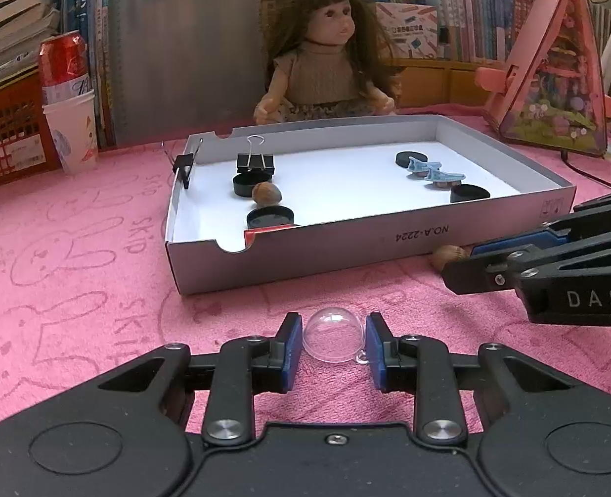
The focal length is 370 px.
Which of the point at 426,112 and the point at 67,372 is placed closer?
the point at 67,372

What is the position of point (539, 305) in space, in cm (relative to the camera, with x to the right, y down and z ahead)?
(8.4, 2.2, 11.3)

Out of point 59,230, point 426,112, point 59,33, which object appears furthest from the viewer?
point 426,112

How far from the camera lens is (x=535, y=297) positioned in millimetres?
114

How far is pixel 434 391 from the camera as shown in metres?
0.074

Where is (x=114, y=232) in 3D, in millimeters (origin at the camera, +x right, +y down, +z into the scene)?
(-156, -12, 273)

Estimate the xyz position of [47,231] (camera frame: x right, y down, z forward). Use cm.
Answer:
(-24.0, -1.2, 28.0)

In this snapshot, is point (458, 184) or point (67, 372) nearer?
point (67, 372)

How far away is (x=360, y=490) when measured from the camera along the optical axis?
0.047 meters

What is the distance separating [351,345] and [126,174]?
34.7 centimetres

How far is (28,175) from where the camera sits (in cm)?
43.3

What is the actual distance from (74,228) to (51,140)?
0.258 metres

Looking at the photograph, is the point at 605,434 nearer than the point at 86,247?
Yes

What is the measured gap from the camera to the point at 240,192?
0.304 meters

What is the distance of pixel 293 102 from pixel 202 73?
5.68 inches

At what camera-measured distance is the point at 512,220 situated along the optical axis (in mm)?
233

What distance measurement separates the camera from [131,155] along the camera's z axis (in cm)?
44.9

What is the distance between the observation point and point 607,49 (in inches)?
19.17

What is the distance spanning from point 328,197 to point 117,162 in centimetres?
30.4

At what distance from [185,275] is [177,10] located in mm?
439

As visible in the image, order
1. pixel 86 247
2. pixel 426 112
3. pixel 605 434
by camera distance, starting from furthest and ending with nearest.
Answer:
pixel 426 112
pixel 86 247
pixel 605 434

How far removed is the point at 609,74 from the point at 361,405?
0.847 meters

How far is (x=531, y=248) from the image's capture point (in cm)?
13.8
